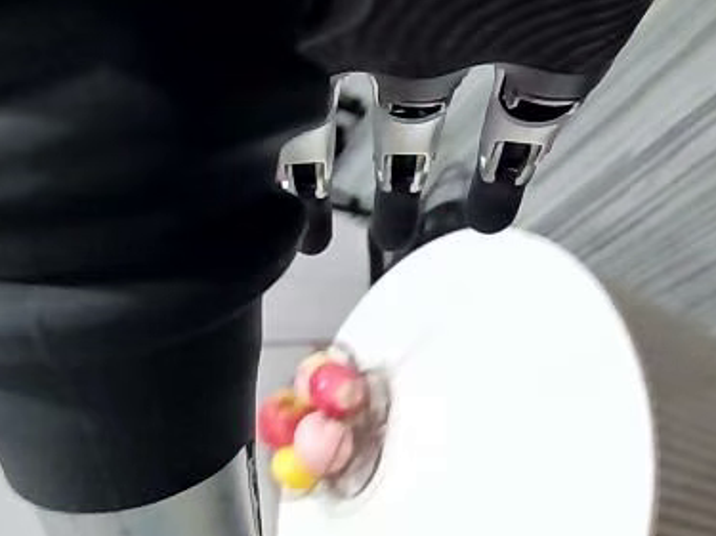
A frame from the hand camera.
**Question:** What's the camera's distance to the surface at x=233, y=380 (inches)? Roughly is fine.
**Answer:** The camera is 3 in from the surface at x=233, y=380.

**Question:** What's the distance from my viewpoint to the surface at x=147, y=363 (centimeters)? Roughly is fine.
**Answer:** 7 cm.

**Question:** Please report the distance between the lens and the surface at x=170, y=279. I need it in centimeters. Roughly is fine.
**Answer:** That's 6 cm.

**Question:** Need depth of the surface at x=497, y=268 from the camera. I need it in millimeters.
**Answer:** Approximately 583 mm.

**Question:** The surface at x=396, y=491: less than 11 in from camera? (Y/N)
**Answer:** N

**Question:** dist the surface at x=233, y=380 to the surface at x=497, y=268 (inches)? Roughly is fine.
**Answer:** I'd say 21 in.

